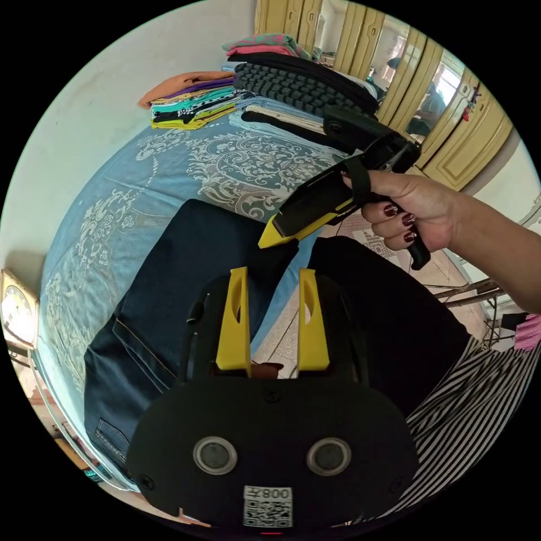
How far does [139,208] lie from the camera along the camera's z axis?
38.0 centimetres

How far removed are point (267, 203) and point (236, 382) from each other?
1.345 ft

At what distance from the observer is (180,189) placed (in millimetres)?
401

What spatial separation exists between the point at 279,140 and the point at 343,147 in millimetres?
252

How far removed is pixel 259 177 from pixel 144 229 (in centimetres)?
37.9

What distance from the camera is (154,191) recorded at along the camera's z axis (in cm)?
39.9

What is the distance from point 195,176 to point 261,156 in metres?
0.229

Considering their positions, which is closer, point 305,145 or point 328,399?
point 328,399

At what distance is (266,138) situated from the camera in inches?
19.34

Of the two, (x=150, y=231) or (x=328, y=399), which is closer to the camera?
(x=328, y=399)

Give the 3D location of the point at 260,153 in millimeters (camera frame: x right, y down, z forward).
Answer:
(-49, -427, 460)

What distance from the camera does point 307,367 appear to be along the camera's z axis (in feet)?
0.204

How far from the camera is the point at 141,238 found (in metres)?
0.353

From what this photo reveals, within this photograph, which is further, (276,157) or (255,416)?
(276,157)

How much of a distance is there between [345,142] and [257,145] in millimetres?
328

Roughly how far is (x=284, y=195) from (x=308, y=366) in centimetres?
42.1

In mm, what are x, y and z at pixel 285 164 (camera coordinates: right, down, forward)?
(38, -365, 446)

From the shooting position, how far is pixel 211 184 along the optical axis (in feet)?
1.340

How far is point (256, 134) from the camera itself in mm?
497

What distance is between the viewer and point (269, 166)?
43.9cm

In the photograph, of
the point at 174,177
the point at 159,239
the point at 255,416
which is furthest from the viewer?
the point at 174,177

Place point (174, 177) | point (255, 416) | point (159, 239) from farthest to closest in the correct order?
point (174, 177) > point (159, 239) > point (255, 416)

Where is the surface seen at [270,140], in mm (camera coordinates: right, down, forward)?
(-15, -527, 488)
